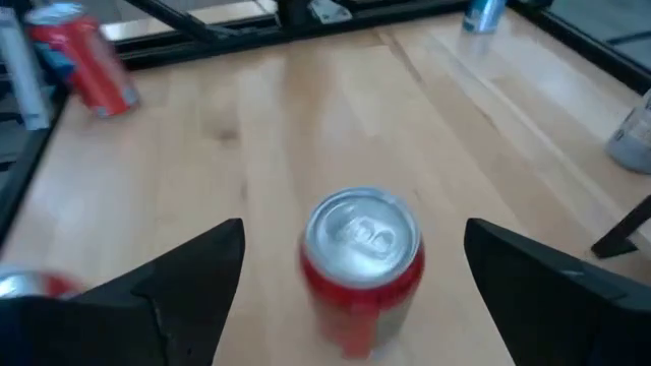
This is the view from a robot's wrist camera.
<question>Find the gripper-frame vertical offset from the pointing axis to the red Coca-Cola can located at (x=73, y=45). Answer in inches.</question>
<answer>The gripper should go 2.8 in up.</answer>
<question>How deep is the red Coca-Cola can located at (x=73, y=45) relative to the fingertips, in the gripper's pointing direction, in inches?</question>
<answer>That'd be 11.4 in.</answer>
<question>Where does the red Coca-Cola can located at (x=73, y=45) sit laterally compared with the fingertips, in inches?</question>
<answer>Maybe 11.1 in left.</answer>
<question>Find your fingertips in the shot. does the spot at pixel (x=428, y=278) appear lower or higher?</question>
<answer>In the shot, the spot at pixel (x=428, y=278) appears lower than the fingertips.</answer>
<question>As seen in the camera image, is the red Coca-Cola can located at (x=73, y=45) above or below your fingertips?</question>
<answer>In the camera image, the red Coca-Cola can located at (x=73, y=45) is above the fingertips.</answer>
